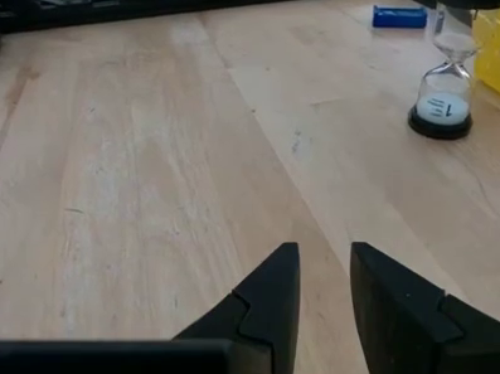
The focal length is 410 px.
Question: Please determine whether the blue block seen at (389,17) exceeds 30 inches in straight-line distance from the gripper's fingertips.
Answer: No.

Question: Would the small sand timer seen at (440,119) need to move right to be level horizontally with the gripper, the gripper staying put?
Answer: No.

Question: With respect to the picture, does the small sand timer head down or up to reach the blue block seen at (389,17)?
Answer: up

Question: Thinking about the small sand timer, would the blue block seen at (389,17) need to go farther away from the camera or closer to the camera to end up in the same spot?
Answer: closer

